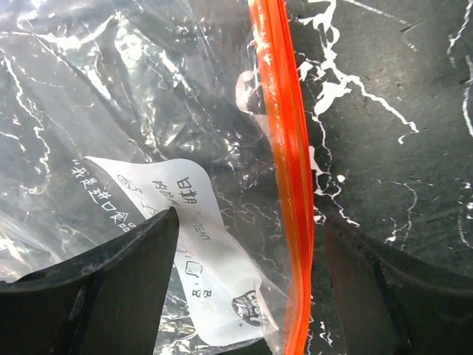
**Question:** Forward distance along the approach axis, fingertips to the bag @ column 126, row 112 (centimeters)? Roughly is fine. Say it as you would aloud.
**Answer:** five centimetres

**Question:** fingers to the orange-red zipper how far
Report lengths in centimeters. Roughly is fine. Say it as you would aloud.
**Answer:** seven centimetres

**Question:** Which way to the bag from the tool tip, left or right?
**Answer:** left

